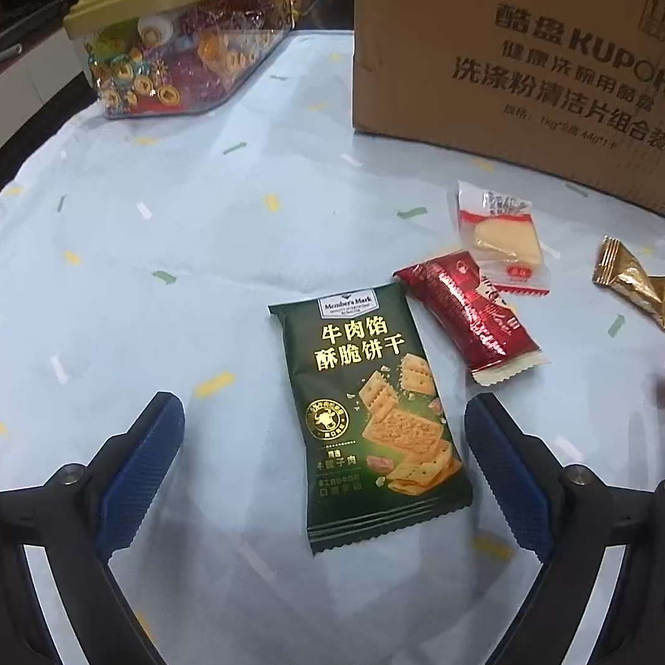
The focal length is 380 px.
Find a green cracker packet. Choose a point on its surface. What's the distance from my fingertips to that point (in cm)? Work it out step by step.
Where the fingertips would meet: at (324, 391), depth ≈ 13.1 cm
Green cracker packet: at (385, 467), depth ≈ 10.6 cm
Forward = object depth - fingertip depth = 10.6 - 13.1 = -2.5 cm
Right of the fingertips ≈ 1.9 cm
Down from the fingertips ≈ 1.8 cm
Straight-line distance = √(forward² + right² + down²) = √((-2.5)² + 1.9² + 1.8²) = 3.6 cm
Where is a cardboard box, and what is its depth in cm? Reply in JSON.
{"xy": [516, 34], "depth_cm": 13.3}
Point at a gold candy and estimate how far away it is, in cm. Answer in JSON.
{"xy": [626, 275], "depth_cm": 14.4}
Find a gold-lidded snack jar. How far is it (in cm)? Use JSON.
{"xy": [182, 6], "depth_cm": 17.1}
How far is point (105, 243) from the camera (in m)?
0.174
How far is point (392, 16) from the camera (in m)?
0.146
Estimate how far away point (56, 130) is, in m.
0.968
